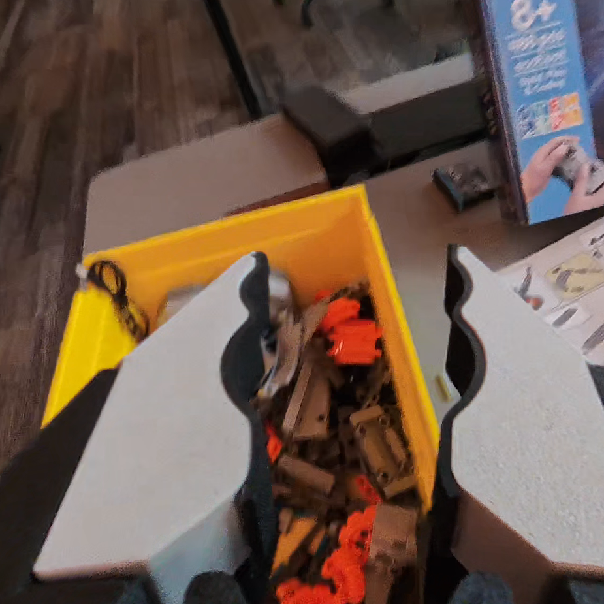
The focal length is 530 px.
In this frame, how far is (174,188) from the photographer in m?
0.618

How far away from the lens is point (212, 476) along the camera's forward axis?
7.5 cm

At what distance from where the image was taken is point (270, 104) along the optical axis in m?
2.134

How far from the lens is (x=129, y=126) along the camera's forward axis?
229.0cm

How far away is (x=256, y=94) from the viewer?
7.250 ft

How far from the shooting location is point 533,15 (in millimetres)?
365

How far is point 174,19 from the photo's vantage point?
9.545 ft

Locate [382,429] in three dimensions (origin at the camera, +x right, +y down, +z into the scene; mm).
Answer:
(56, 83, 341)

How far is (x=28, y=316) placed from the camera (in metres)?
1.678

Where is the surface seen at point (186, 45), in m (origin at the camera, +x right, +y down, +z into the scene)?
(-0.545, -1.269, 2.672)

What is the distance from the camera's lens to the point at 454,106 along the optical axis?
58.1 cm
